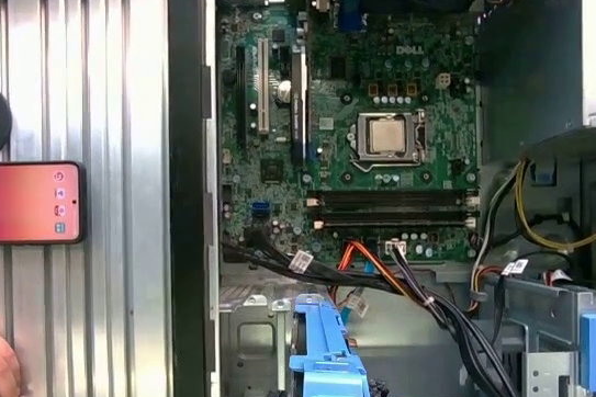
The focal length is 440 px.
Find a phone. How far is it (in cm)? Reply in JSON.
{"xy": [29, 202], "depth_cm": 41.1}
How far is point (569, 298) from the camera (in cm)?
27.9
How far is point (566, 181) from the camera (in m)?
0.424
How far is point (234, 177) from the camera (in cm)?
40.7
